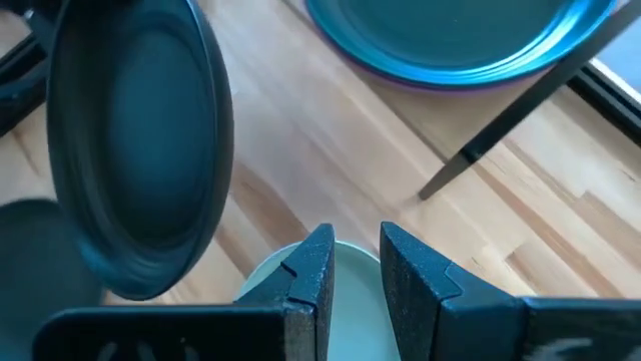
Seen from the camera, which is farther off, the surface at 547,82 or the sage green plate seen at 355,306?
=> the sage green plate seen at 355,306
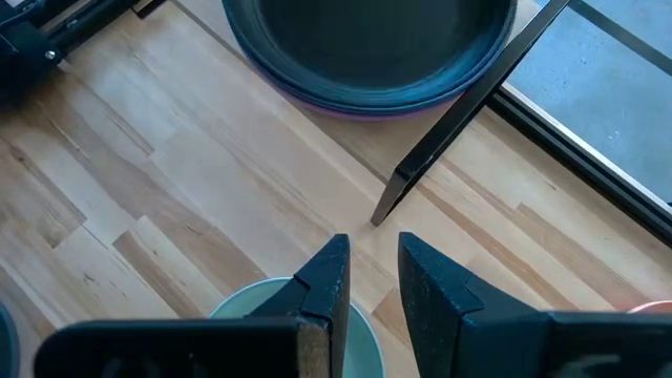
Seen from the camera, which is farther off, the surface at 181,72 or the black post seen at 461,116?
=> the surface at 181,72
